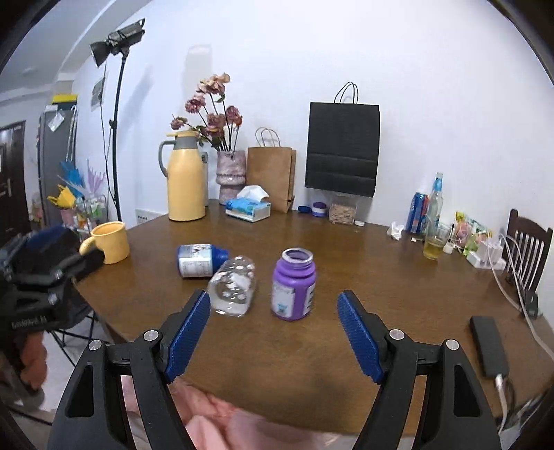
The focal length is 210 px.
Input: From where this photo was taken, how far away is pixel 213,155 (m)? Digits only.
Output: 0.923
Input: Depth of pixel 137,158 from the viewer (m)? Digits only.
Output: 1.177
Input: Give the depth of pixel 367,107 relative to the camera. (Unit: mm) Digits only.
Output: 566
